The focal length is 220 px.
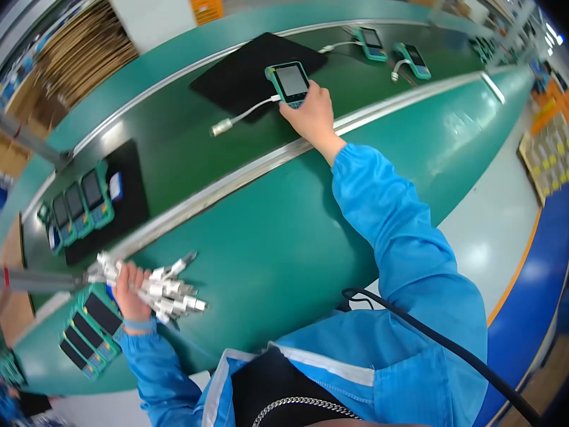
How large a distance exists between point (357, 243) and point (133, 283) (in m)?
0.439

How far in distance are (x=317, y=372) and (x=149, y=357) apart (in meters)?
0.320

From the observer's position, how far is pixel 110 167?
43.5 cm

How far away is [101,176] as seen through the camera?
15.69 inches

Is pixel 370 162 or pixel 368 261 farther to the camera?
pixel 368 261

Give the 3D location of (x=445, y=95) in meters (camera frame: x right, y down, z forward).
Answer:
(0.548, -0.392, 0.506)

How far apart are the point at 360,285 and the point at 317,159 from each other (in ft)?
0.892

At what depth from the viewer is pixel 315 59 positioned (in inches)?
21.54

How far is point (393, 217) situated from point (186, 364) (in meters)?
0.486

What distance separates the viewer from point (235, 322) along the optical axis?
371 mm

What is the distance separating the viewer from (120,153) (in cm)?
45.2

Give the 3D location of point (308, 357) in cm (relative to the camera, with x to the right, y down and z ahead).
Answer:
(2.9, 16.4, 21.1)

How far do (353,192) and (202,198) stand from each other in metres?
0.290

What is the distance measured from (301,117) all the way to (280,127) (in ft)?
0.372

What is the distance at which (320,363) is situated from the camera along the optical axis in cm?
19.5

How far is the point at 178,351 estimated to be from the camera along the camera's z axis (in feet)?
1.122

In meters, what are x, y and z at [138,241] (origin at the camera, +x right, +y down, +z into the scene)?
(-0.320, 0.063, 0.401)

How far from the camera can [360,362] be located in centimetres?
18.7

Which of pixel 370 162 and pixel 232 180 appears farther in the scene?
pixel 232 180

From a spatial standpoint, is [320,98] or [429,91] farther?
[429,91]

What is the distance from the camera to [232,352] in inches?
12.02
